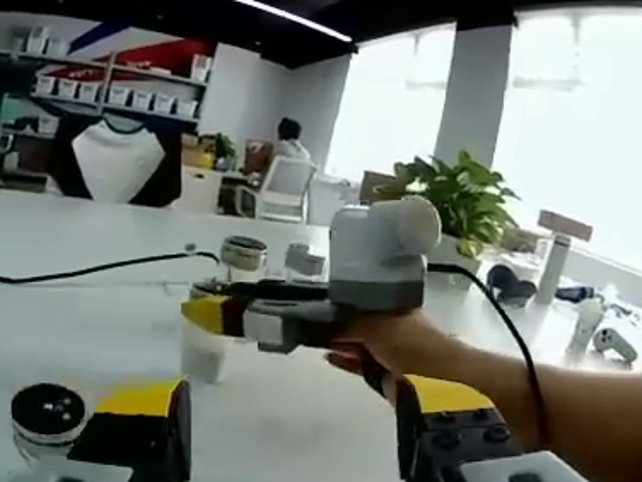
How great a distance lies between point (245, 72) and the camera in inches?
198.44

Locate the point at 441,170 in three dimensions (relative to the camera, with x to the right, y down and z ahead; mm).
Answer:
(353, -202, 991)

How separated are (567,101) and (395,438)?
8.895ft

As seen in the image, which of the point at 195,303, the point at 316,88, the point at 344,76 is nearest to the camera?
the point at 195,303

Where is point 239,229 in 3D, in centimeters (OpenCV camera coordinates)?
(-24.0, -3.2, 104.6)

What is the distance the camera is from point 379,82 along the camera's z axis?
3833 mm

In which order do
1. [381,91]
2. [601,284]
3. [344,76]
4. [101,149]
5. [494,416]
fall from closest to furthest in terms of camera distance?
[494,416]
[101,149]
[601,284]
[381,91]
[344,76]

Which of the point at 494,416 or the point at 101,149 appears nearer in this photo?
the point at 494,416

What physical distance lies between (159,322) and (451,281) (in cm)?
80.1

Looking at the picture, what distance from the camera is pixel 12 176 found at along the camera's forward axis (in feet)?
11.224

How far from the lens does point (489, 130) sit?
258.4 centimetres

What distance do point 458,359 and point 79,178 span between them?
1.153m

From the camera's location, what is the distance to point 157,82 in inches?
174.52

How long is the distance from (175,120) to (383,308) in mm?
5166

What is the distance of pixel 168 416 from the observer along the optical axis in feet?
0.270

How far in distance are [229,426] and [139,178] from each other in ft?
3.345

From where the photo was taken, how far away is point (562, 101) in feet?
6.748

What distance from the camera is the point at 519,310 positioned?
0.859 metres

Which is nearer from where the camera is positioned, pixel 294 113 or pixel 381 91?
pixel 381 91

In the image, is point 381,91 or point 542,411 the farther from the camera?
point 381,91

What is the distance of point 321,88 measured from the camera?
479.6 centimetres

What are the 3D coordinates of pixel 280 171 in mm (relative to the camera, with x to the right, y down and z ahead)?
(-305, -528, 2696)

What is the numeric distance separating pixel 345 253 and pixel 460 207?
2.520 feet
